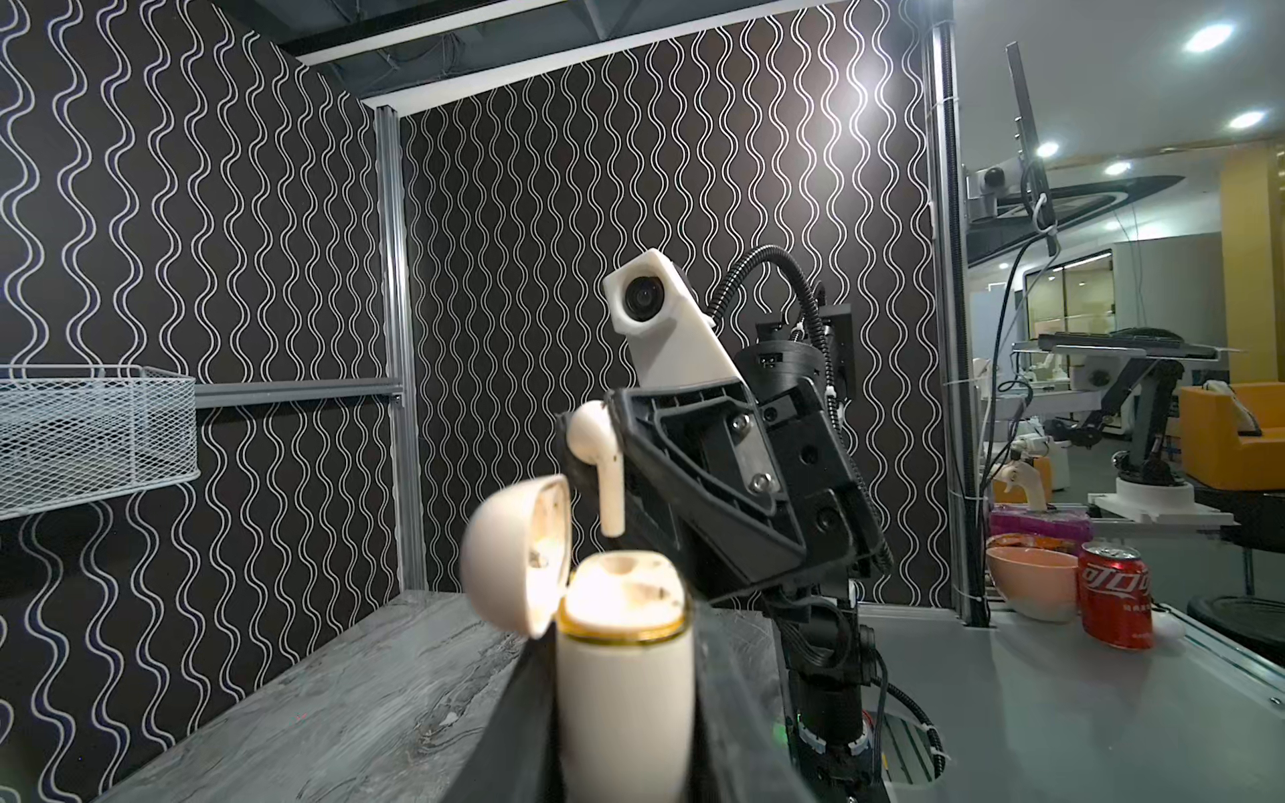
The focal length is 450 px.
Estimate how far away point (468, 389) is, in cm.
94.5
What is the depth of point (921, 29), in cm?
69.6
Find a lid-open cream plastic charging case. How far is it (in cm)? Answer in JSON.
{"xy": [626, 595], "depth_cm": 7.1}
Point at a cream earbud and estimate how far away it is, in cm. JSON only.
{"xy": [591, 433], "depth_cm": 11.1}
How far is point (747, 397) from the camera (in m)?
0.17
